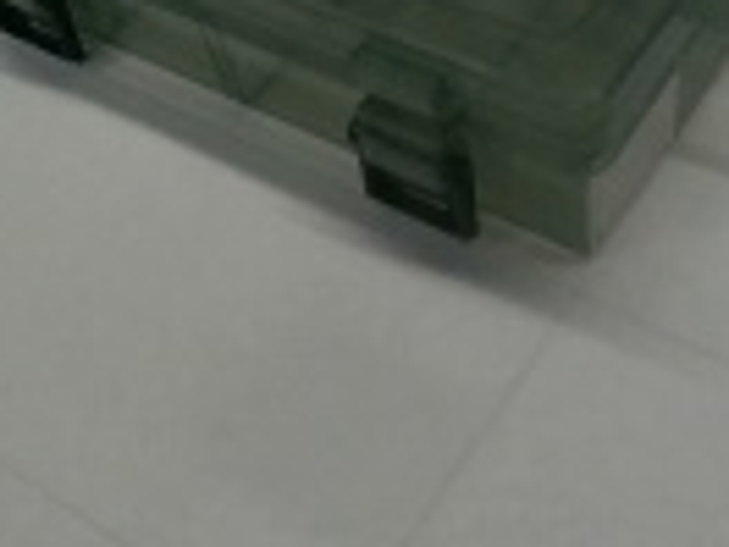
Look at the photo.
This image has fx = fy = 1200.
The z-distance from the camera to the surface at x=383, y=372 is 24.6 centimetres.
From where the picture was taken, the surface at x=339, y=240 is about 26.7 centimetres away.
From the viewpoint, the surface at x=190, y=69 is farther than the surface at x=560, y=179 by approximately 6.5 centimetres.
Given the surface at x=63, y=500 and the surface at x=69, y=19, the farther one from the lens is the surface at x=69, y=19.
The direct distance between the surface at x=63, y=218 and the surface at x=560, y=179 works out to 12.3 centimetres.
